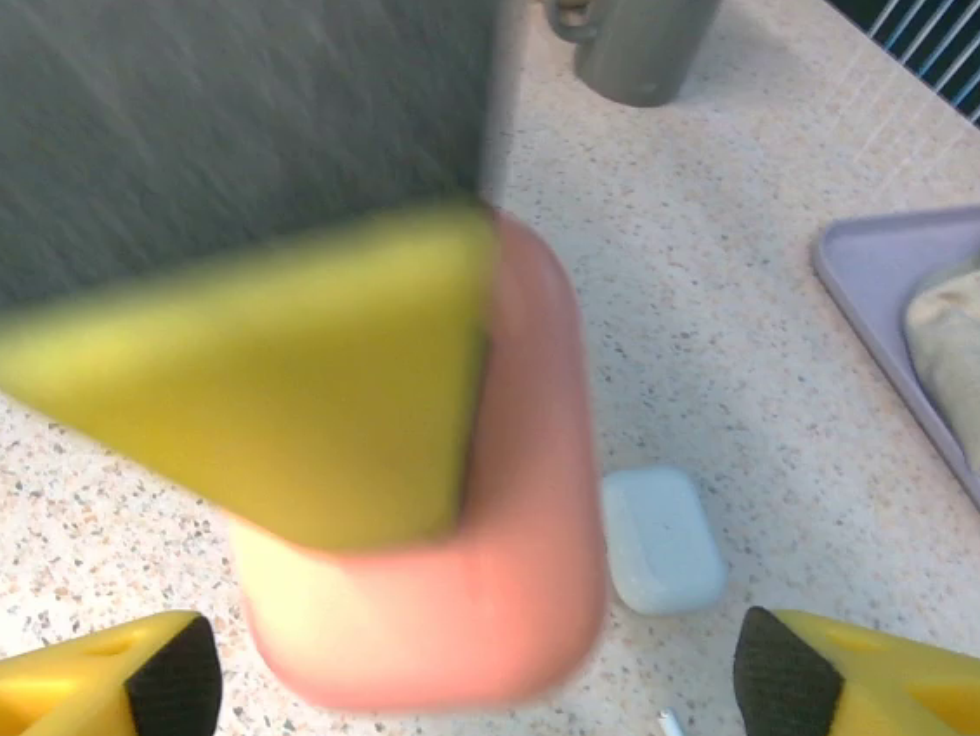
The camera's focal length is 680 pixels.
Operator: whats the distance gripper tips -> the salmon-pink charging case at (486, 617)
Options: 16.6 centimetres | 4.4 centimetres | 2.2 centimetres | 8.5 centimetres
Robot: 2.2 centimetres
